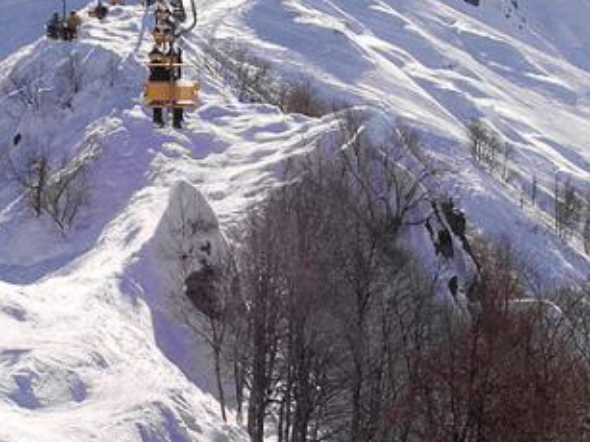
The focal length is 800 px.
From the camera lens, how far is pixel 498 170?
255 feet

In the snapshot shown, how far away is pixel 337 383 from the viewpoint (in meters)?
26.3

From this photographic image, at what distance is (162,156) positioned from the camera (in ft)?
139

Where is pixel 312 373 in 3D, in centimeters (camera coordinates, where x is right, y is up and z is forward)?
(55, -504, 2642)

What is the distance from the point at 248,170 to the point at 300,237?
1272 centimetres

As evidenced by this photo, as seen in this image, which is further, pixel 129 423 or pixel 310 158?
pixel 310 158

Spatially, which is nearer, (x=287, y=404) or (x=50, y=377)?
(x=50, y=377)

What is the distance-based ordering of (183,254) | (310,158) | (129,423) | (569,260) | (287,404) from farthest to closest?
(569,260)
(310,158)
(183,254)
(287,404)
(129,423)

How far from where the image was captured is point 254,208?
36152mm

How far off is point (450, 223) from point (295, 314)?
18.5 meters

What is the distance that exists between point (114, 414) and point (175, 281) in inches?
495

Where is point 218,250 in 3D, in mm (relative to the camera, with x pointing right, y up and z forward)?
(-3183, -1233, 32796)

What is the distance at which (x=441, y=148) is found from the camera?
237 ft

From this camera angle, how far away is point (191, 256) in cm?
3161

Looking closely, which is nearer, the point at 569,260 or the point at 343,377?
the point at 343,377

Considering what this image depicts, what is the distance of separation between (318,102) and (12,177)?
96.3 ft

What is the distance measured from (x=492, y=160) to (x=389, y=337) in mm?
54039

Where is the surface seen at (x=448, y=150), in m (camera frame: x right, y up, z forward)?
(13.62, 6.23, 72.36)

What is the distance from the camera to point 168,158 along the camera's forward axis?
139 ft

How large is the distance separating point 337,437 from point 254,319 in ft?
22.6

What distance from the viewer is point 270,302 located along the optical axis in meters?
26.6

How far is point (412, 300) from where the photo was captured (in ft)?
102

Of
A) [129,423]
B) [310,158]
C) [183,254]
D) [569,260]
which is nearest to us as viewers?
[129,423]
